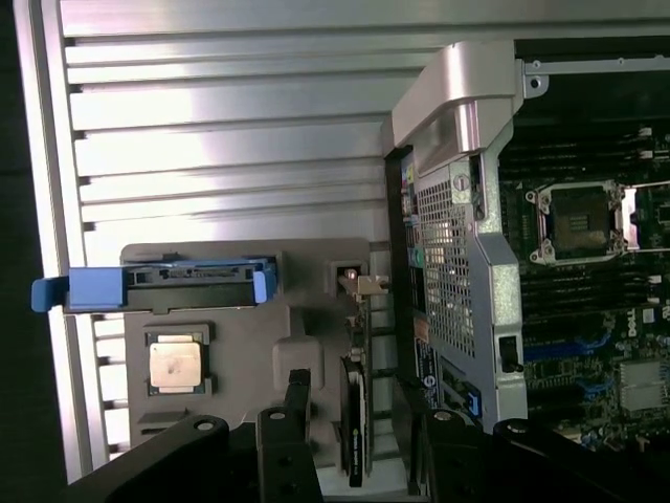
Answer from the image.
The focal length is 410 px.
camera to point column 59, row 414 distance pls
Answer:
36.4 centimetres from the camera.
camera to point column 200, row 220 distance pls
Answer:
37.0 centimetres from the camera.
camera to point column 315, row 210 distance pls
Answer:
38.0 centimetres from the camera.
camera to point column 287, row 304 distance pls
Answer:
37.2 centimetres from the camera.
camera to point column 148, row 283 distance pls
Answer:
21.7 centimetres from the camera.
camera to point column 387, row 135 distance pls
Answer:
34.9 centimetres from the camera.
